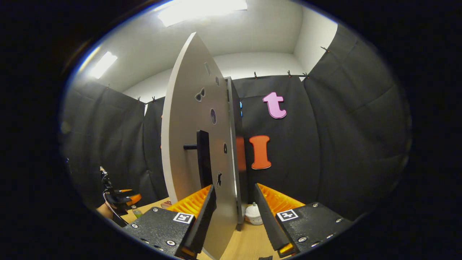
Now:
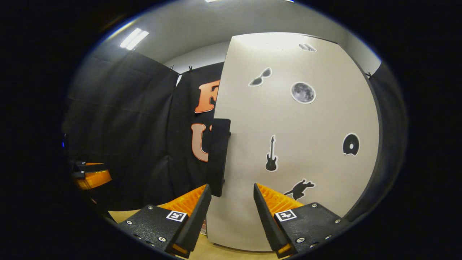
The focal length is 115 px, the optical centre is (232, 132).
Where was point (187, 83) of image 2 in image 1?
[153, 112]
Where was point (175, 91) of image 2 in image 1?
[144, 119]
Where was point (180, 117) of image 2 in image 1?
[151, 140]
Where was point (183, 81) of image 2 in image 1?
[149, 110]
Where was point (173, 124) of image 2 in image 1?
[148, 148]
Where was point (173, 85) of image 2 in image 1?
[142, 114]
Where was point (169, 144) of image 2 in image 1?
[148, 165]
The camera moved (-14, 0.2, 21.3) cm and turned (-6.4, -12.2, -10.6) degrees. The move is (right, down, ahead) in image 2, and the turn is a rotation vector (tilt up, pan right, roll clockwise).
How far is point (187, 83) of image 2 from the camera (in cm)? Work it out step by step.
In image 1: (153, 112)
Lens distortion: too large to triangulate
Estimated depth ≈ 98.0 cm
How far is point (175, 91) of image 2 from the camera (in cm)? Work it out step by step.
In image 1: (144, 119)
Lens distortion: too large to triangulate
Estimated depth ≈ 98.4 cm
